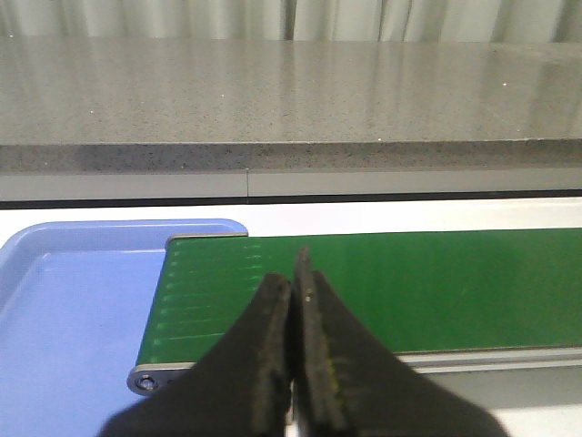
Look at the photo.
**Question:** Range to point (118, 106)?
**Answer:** 676 millimetres

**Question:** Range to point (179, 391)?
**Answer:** 66 millimetres

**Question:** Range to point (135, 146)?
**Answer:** 564 millimetres

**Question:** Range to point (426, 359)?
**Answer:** 323 millimetres

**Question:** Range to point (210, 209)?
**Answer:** 609 millimetres

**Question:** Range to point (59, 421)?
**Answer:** 339 millimetres

